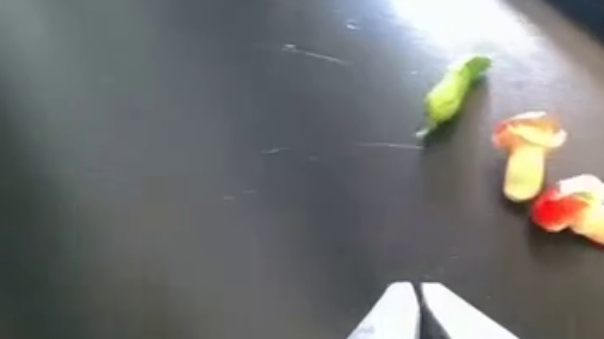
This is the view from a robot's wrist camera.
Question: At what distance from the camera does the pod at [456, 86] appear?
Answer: The distance from the camera to the pod at [456, 86] is 0.252 meters.

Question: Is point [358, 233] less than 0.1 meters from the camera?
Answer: no

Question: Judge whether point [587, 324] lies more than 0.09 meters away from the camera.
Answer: yes

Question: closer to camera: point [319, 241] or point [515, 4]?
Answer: Between point [319, 241] and point [515, 4], the lens is nearest to point [319, 241].

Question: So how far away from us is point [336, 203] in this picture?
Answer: The distance between the lens and point [336, 203] is 0.231 meters.

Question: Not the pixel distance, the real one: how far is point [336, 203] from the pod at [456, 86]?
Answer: The 3D distance between point [336, 203] and the pod at [456, 86] comes to 0.080 meters.

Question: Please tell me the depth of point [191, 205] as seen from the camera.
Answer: The camera sees point [191, 205] at a depth of 0.235 meters.

